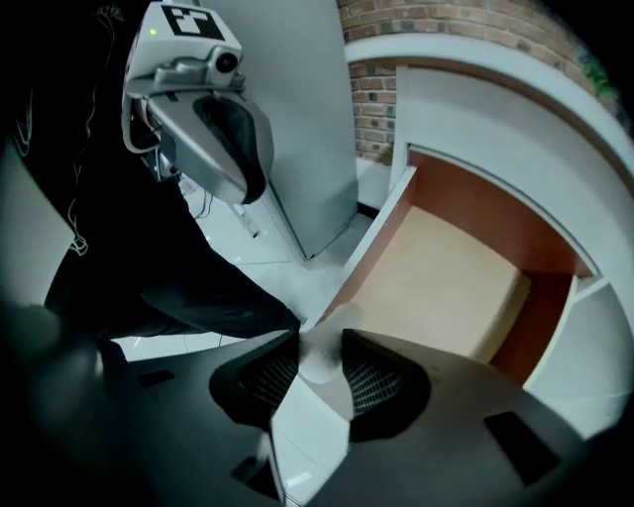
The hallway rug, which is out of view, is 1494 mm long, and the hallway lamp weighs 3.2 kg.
**Okay, the point at 319,343 versus the open drawer at 381,237: which one's closer to the camera?**
The point at 319,343

**From this vantage point, how far off is the point at 337,132? Report lengths in centimeters.**
49.5 centimetres

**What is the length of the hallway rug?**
1494 mm

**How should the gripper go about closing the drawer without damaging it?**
Push gently and evenly on the middle of its front panel until it slides fully shut.

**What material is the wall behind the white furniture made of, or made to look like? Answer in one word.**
Brick

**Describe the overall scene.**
A gripper with dark pads is held over a pale piece of furniture with a pulled-out compartment that has reddish-brown sides and a beige bottom. On the left is a person in dark clothes, near a grey and white device with a black and white square marker. The floor has shiny white tiles, and part of a brick-patterned wall shows at the top.

